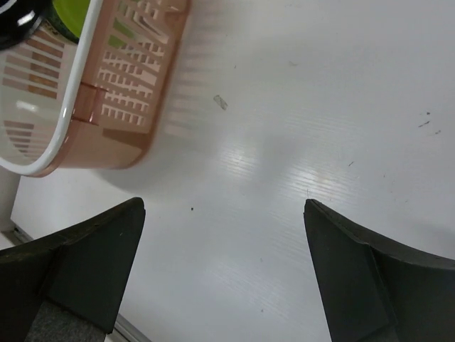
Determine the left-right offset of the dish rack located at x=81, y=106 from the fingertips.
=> Estimate: 17.6 centimetres left.
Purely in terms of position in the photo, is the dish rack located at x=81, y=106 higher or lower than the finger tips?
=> The dish rack located at x=81, y=106 is higher in the photo.
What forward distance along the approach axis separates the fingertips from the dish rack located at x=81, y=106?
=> Still 18.5 centimetres.
